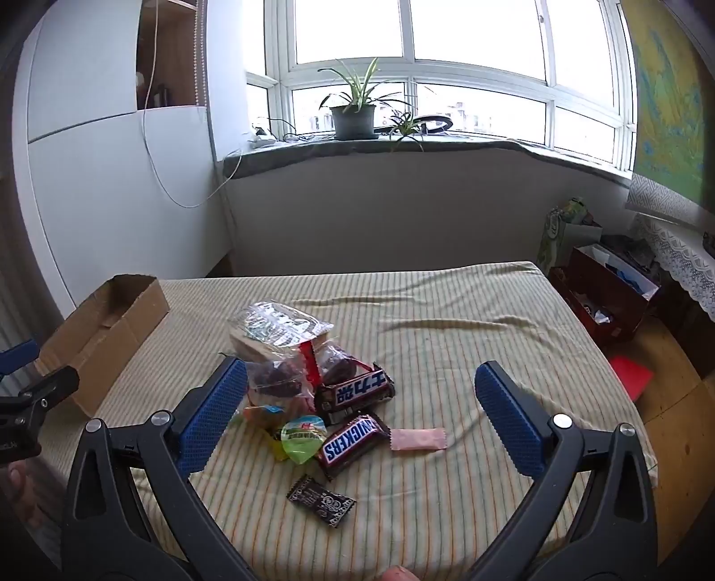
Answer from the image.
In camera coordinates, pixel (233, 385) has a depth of 9.3 cm.
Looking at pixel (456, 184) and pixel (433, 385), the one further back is pixel (456, 184).
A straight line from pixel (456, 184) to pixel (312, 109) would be 103.7 cm long.
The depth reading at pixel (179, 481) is 4.0 cm.
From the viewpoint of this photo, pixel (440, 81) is 114.0 cm away.
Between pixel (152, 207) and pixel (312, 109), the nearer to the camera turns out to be pixel (152, 207).
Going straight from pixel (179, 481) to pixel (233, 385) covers 5.5 cm.
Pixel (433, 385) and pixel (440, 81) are 151.9 cm apart.
